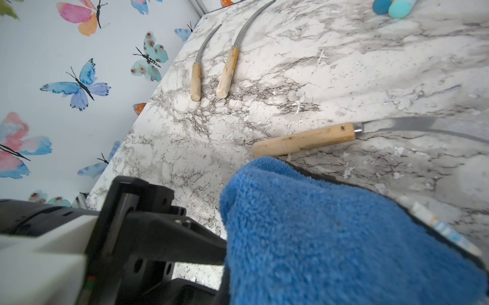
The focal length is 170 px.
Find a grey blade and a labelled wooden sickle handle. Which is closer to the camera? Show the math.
Grey blade: at (238, 40), depth: about 41.6 cm
Labelled wooden sickle handle: at (338, 134), depth: about 19.7 cm
Compare the depths: 19.7 < 41.6
Closer: labelled wooden sickle handle
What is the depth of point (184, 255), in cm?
9.7
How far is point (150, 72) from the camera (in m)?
0.596
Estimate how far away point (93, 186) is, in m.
0.547
